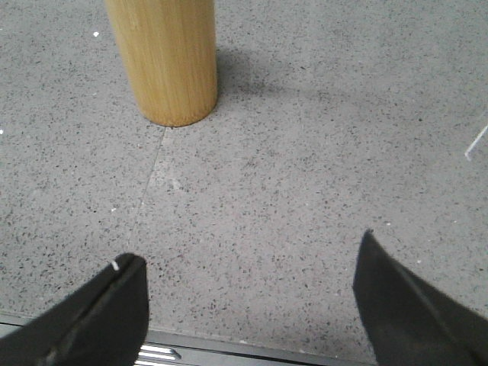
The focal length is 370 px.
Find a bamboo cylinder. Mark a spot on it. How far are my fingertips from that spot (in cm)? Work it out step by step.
Where the fingertips would meet: pixel (251, 277), depth ~ 11.7 cm
Bamboo cylinder: pixel (165, 37), depth ~ 27.0 cm
Ahead = object depth - fingertip depth = 27.0 - 11.7 = 15.3 cm
Right of the fingertips ~ -5.8 cm
Down from the fingertips ~ -12.9 cm
Straight-line distance = sqrt(ahead**2 + right**2 + down**2) = sqrt(15.3**2 + (-5.8)**2 + (-12.9)**2) = 20.8 cm
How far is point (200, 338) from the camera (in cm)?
25.3
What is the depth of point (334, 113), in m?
0.361
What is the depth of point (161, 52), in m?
0.279
